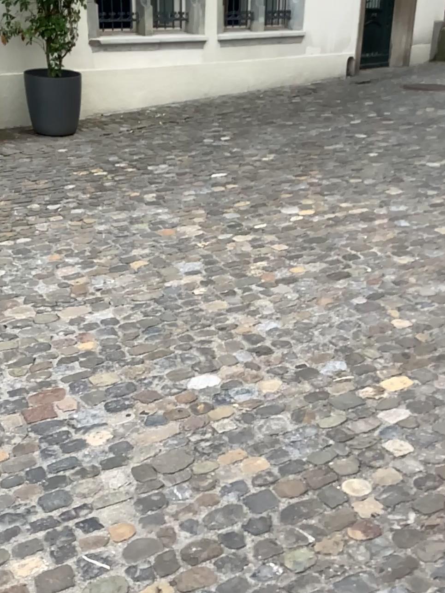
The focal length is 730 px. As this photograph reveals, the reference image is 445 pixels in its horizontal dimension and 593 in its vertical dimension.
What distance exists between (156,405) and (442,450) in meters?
1.04

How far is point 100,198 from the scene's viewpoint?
4.97m

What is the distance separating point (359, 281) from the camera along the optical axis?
12.6 ft

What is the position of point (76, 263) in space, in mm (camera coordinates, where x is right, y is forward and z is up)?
(-789, 3972, 177)

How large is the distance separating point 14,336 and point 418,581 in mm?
2055

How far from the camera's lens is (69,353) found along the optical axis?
10.2 feet

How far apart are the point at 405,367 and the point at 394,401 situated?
0.89ft

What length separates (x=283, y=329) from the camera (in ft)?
10.8

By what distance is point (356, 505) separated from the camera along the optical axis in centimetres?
222

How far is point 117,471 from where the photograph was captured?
2383 mm

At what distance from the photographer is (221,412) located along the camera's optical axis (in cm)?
269

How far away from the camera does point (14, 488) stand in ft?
7.56

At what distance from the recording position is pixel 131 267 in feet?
13.0

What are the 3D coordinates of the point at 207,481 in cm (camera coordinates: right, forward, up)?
(-5, 233, -60)

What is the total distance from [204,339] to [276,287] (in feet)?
2.22

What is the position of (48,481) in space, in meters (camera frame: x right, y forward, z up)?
(-0.56, 2.34, -0.60)
